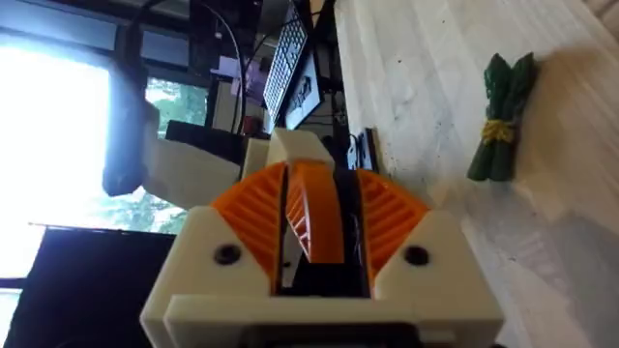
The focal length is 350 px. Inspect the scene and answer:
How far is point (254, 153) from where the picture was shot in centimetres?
26.6

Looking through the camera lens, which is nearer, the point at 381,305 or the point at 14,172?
the point at 381,305

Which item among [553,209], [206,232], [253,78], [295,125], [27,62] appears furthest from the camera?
[27,62]

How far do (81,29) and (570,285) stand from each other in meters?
3.36

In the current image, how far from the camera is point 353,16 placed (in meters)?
0.69

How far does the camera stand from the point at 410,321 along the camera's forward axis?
0.10 m

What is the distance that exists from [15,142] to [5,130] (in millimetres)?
111

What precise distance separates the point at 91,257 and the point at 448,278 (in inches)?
75.80

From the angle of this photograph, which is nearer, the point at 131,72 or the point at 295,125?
the point at 131,72

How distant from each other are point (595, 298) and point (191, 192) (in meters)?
0.29

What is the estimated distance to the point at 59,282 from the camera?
1527mm

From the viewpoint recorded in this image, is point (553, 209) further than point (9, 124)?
No

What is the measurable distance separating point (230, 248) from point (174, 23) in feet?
10.44

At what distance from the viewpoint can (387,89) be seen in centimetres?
50.4

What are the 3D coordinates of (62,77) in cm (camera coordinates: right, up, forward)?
(-193.5, 70.2, 271.6)

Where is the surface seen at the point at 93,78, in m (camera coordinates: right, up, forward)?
(-1.760, 0.721, 2.818)

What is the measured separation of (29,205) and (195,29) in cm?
157.9

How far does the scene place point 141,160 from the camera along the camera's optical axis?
1.032 feet

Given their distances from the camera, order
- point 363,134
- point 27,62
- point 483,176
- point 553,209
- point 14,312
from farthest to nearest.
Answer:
point 27,62
point 14,312
point 363,134
point 483,176
point 553,209

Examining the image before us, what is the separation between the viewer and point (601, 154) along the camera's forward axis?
8.37 inches

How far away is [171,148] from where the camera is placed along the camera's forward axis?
1.011 feet

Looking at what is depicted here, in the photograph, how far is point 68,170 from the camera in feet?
8.22

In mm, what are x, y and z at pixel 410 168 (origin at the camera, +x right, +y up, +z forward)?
(113, 0, 415)
